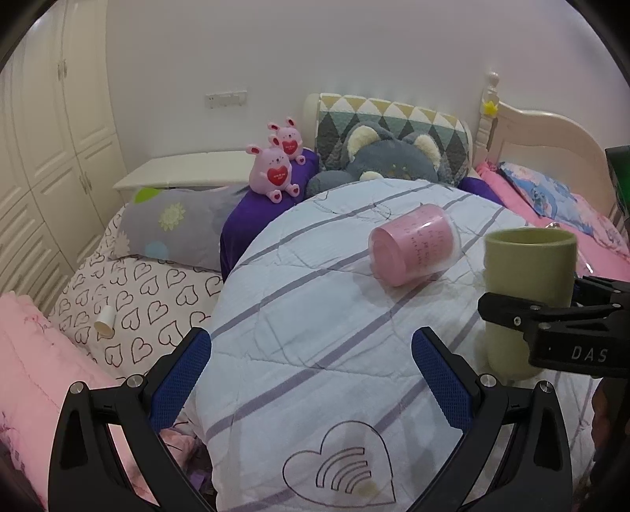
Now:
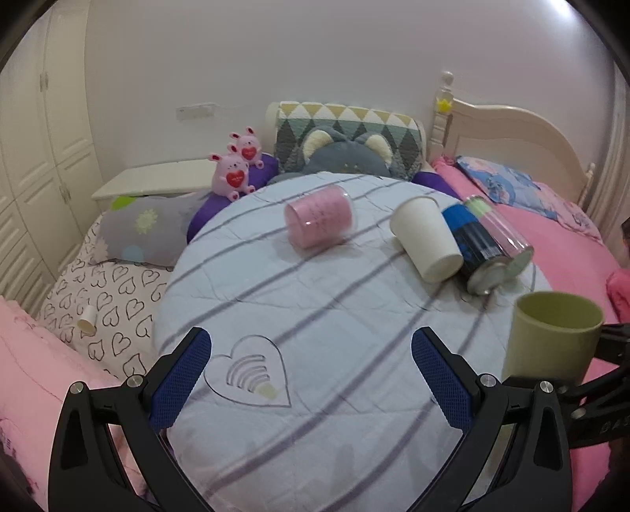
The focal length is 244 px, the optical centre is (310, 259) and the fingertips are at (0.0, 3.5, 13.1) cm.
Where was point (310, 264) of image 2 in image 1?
[405, 309]
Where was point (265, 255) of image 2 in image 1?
[347, 295]
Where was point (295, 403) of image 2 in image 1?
[400, 498]
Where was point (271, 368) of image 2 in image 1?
[374, 462]
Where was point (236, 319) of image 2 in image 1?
[320, 396]
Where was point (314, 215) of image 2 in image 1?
[417, 247]
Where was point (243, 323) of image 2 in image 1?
[331, 403]
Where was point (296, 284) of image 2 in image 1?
[393, 340]
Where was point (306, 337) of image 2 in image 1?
[413, 414]
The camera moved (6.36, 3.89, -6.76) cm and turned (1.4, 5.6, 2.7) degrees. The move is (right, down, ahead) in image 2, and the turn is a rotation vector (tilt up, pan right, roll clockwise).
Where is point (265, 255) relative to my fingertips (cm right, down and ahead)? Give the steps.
In image 1: (347, 295)
Lens distortion: small
Corrected for the turn = (347, 295) rotated by (-1.4, -5.6, -2.7) degrees = (325, 299)
Parallax in x = 325 − 265 = 60 px
Pixels from centre = 325 − 310 = 15 px
Depth = (focal length × move right − pixels from centre × move ahead) / parallax = (244 × 6.36 − 15 × (-6.76)) / 60 = (1551.84 − (-101.4)) / 60 = 1653.24 / 60 = 27.6 cm
Right of the camera = (x − centre x) × depth / focal length = (265 − 310) × 27.6 / 244 = -5.1 cm
Down from the camera = (y − centre y) × depth / focal length = (255 − 259) × 27.6 / 244 = -0.5 cm
From the fingertips = (right, down, depth) − fingertips = (-5.1, -0.5, 27.6) − (0.0, 3.5, 13.1) = (-5.1, -4.0, 14.5) cm
Between the fingers? no
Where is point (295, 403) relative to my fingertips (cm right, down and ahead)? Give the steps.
In image 1: (400, 498)
Lens distortion: too large to triangulate
Estimated depth ≈ 15.3 cm
Right of the camera ≈ -1.1 cm
Down from the camera ≈ 10.4 cm
From the fingertips = (right, down, depth) − fingertips = (-1.1, 10.4, 15.3) − (0.0, 3.5, 13.1) = (-1.1, 6.9, 2.2) cm
Between the fingers? no
